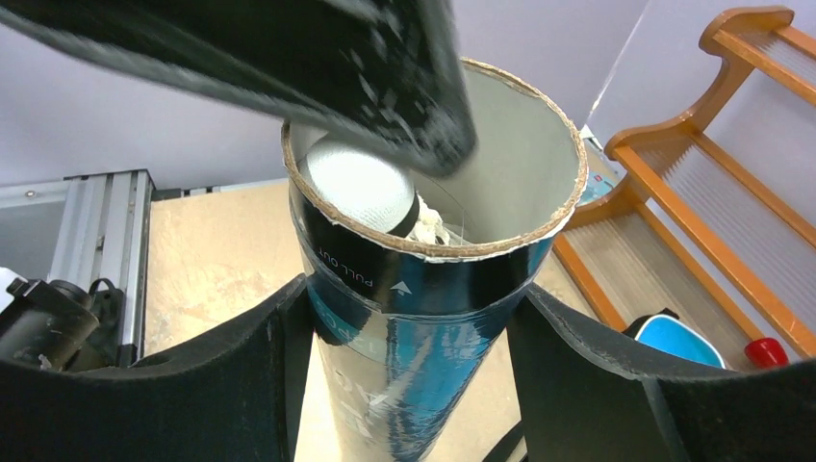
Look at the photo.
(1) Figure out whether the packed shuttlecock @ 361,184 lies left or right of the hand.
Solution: Left, as far as I can tell.
